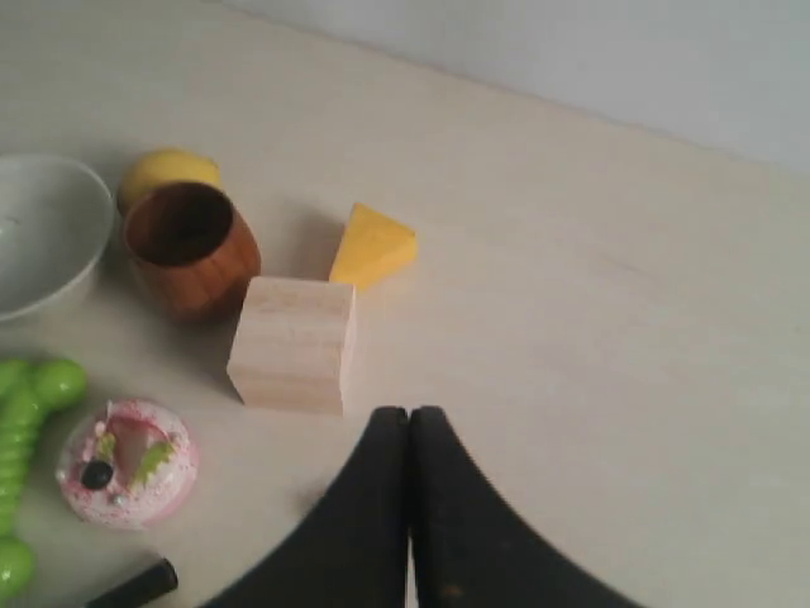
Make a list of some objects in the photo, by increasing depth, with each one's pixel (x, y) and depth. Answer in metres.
pink toy donut: [128, 465]; 0.319 m
wooden block: [292, 343]; 0.343 m
brown wooden cup: [187, 243]; 0.412 m
yellow triangular block: [373, 246]; 0.414 m
yellow toy lemon: [156, 169]; 0.416 m
white bowl: [57, 214]; 0.436 m

